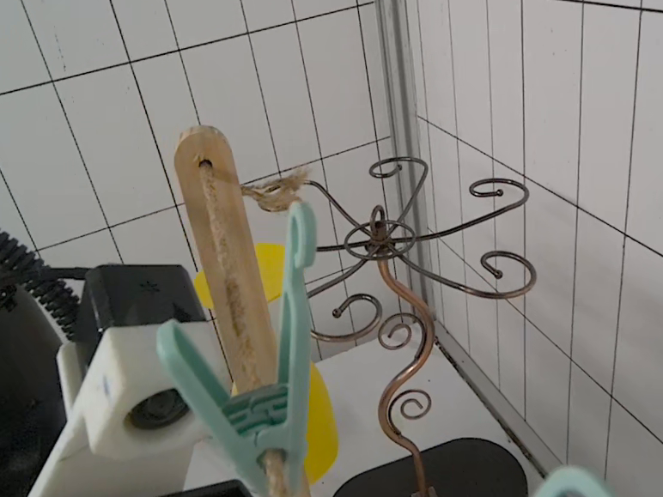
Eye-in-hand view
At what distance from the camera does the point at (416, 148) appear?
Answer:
31.5 in
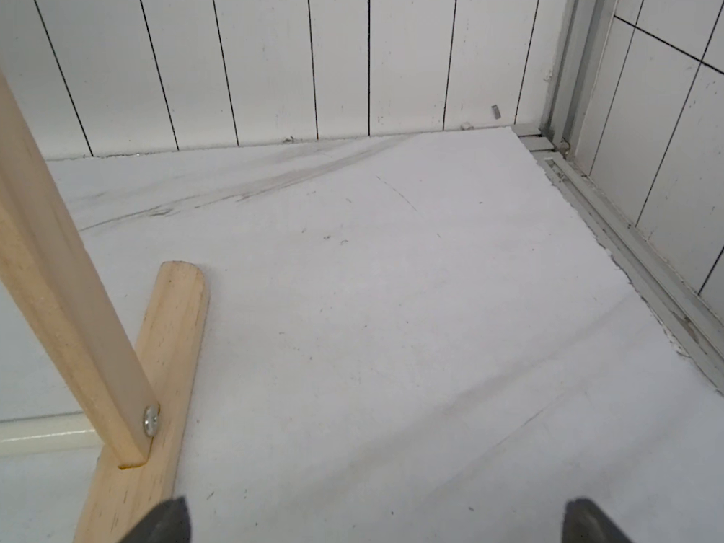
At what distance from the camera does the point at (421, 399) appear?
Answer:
9.3 in
